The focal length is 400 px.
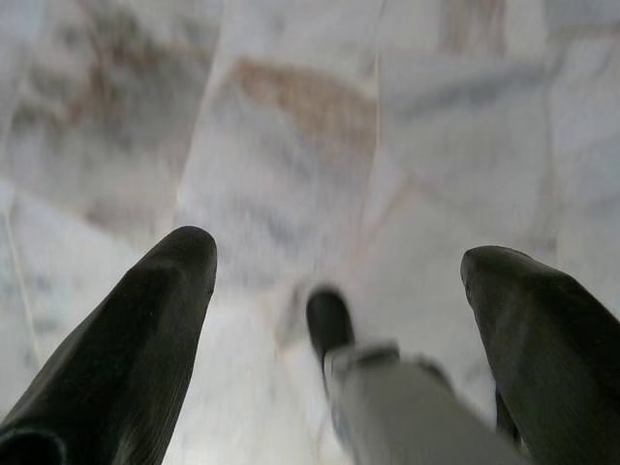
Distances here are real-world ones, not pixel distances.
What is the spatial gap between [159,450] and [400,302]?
1.995 feet

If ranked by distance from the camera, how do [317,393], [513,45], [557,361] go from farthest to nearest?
[513,45] > [317,393] > [557,361]

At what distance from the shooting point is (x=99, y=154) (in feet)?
2.16

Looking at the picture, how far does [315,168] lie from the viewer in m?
0.67

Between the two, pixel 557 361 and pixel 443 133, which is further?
pixel 443 133

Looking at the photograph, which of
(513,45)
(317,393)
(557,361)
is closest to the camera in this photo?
(557,361)

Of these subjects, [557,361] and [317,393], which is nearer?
[557,361]

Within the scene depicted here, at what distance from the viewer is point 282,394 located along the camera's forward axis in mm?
627

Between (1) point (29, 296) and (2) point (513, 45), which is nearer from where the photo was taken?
(1) point (29, 296)

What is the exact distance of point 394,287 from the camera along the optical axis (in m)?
0.65

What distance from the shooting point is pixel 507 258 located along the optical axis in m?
0.09

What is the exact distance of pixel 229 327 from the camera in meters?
0.64

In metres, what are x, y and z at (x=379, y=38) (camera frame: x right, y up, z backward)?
(0.120, 0.347, -0.701)

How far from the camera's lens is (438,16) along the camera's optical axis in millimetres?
713

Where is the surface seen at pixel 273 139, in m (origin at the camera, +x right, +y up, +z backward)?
(-0.065, 0.157, -0.670)

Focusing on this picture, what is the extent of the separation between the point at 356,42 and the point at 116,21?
1.376ft

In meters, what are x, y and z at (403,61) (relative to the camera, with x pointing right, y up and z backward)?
(0.162, 0.304, -0.698)

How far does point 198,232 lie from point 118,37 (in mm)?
739

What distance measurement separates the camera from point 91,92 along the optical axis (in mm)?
670

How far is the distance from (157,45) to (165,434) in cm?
75.0

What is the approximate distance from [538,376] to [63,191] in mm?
743

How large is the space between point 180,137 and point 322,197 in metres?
0.26

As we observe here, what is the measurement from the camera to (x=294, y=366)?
0.63 metres
